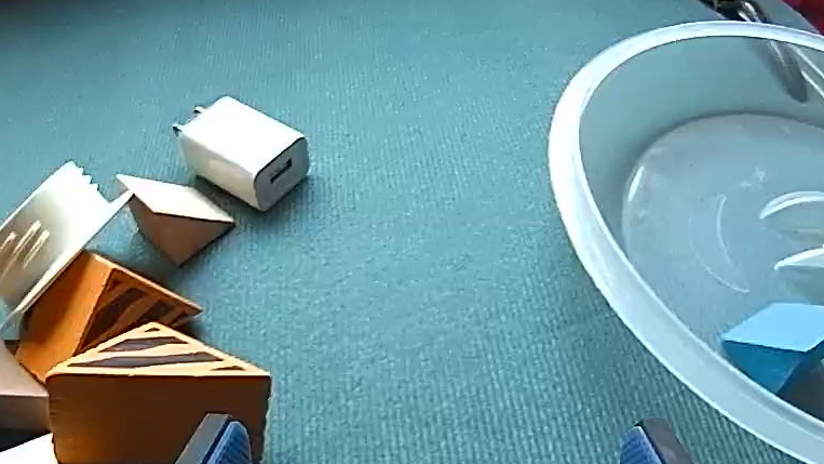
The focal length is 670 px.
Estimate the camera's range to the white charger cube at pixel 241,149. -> roughly 23.4cm
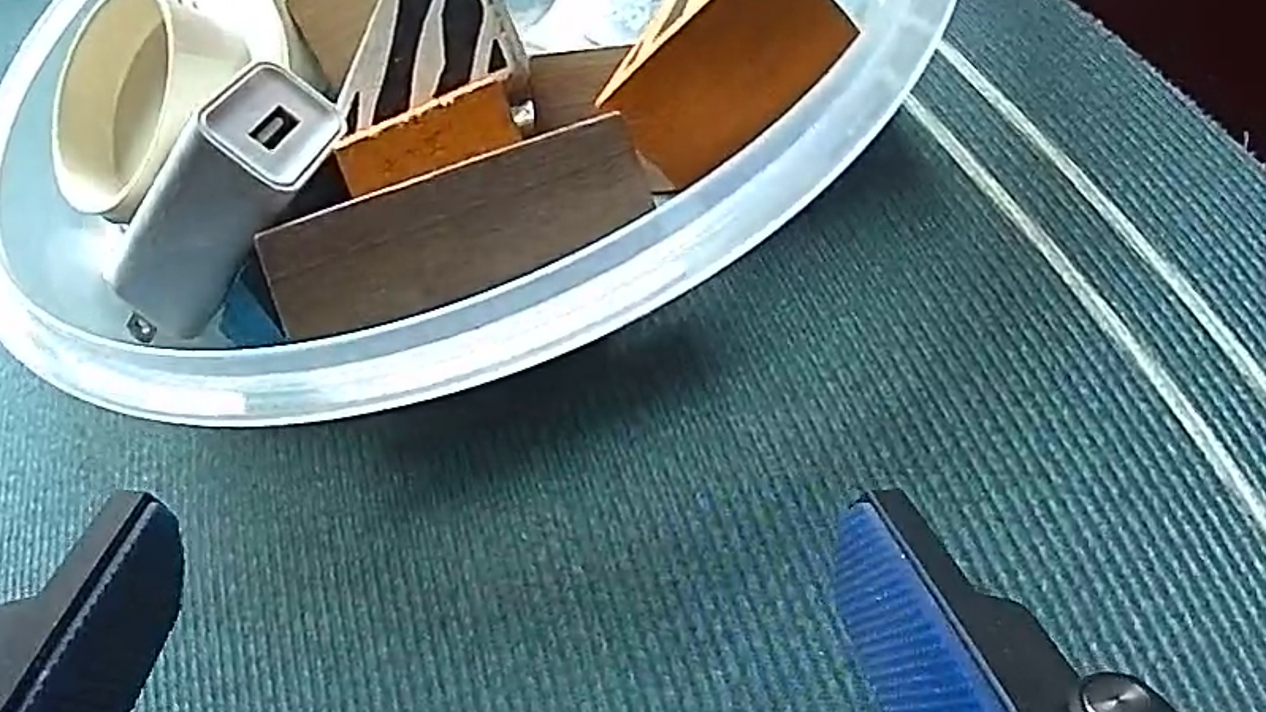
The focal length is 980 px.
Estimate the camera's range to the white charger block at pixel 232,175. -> roughly 14.9cm
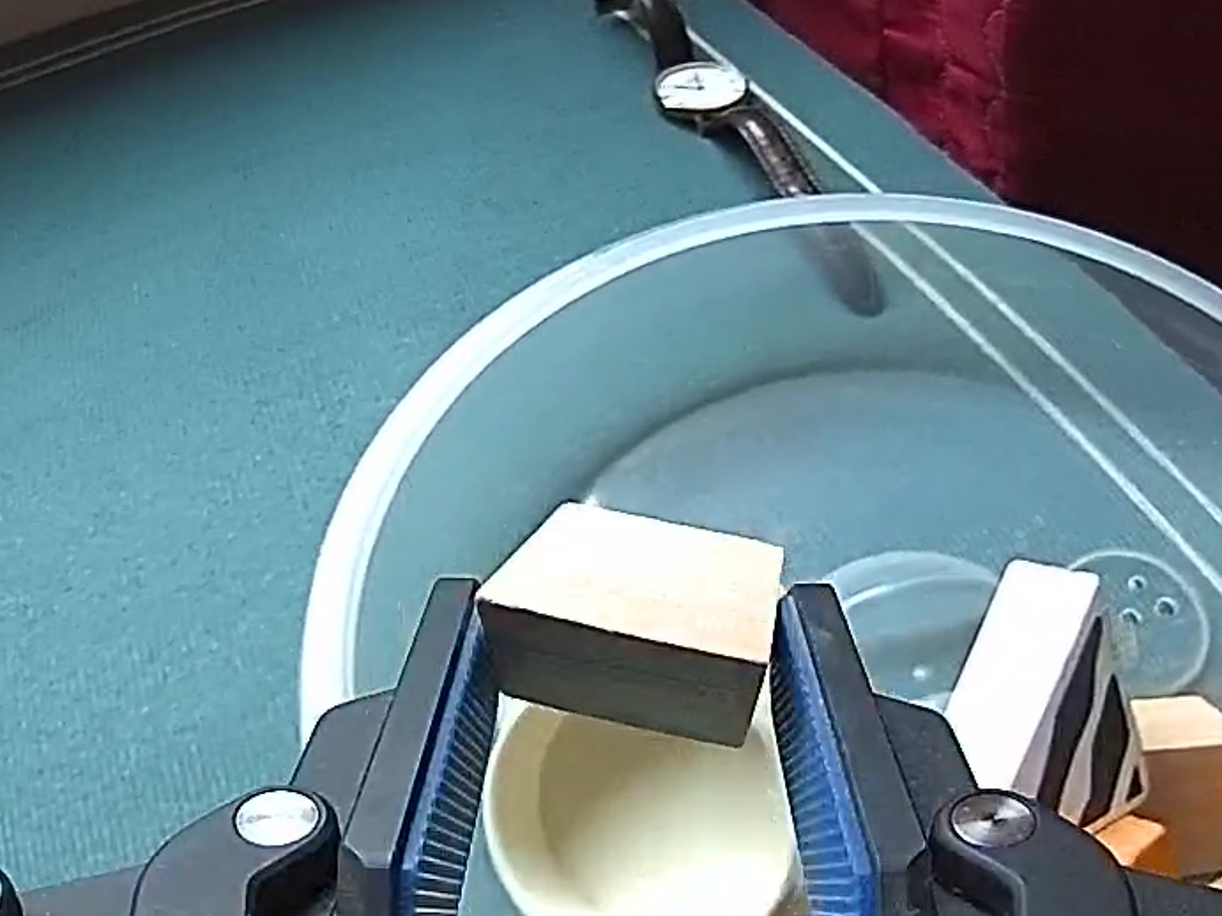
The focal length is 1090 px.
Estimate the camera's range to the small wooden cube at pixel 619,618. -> roughly 10.8cm
